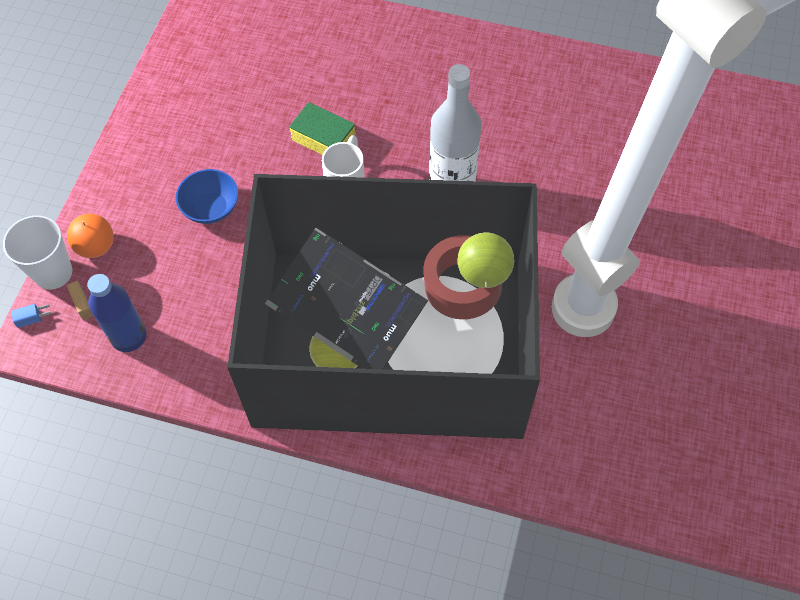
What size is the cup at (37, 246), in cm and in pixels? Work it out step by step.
Physical span ≈ 11.8 cm
Opposite edges: (14, 223), (69, 278)
Apparent span = √((69 - 14)² + (278 - 223)²) = 78 px
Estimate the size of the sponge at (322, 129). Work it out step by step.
Physical span ≈ 6.8 cm
Opposite edges: (313, 149), (331, 113)
Apparent span = √((331 - 313)² + (149 - 113)²) = 40 px
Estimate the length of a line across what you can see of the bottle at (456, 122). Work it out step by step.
Physical span ≈ 7.3 cm
Opposite edges: (431, 121), (480, 124)
Apparent span = √((480 - 431)² + (124 - 121)²) = 49 px
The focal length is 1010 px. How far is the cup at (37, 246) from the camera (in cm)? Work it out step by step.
Depth = focal length × physical span / apparent span = 1010 × 11.8 / 78 = 152.8 cm
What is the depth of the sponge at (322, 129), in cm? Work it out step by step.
Depth = focal length × physical span / apparent span = 1010 × 6.8 / 40 = 171.7 cm
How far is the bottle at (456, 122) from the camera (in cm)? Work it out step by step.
Depth = focal length × physical span / apparent span = 1010 × 7.3 / 49 = 150.5 cm
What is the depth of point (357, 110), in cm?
175.8
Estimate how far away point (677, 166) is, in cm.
169.7
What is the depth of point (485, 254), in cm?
136.1
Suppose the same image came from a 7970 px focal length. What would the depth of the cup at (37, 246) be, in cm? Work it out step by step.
Depth = focal length × physical span / apparent span = 7970 × 11.8 / 78 = 1205.7 cm
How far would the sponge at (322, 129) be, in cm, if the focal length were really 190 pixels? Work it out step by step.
Depth = focal length × physical span / apparent span = 190 × 6.8 / 40 = 32.3 cm
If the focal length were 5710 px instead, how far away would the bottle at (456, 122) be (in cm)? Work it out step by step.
Depth = focal length × physical span / apparent span = 5710 × 7.3 / 49 = 850.7 cm
